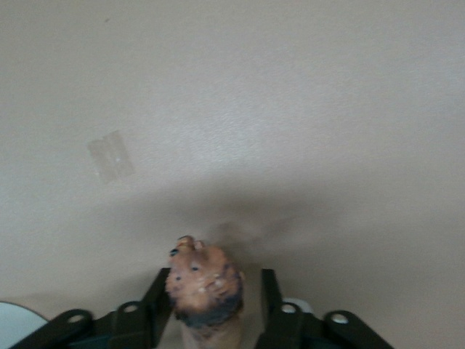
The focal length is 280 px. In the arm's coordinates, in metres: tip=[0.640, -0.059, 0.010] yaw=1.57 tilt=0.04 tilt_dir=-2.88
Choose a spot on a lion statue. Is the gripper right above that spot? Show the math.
Lion statue: pixel (205, 283)
Where the gripper would land: (217, 284)
Gap right in the picture ≈ -0.001 m
Gap up in the picture ≈ 0.023 m
Picture right, in the arm's axes = (cos(yaw), sin(yaw)) = (cos(1.57), sin(1.57)) = (0.001, 1.000)
Picture up, in the arm's axes = (-sin(yaw), cos(yaw)) = (-1.000, 0.001)
Move = gap right × picture right + gap up × picture up = -0.001 × (0.001, 1.000) + 0.023 × (-1.000, 0.001) = (-0.023, -0.001) m
Goal = tip + move = (0.640, -0.059) + (-0.023, -0.001) = (0.617, -0.060) m
Distance to move = √((-0.023)² + (-0.001)²) = 0.023 m
Lined up (within 0.02 m)? 0.023 ≥ 0.02, so no
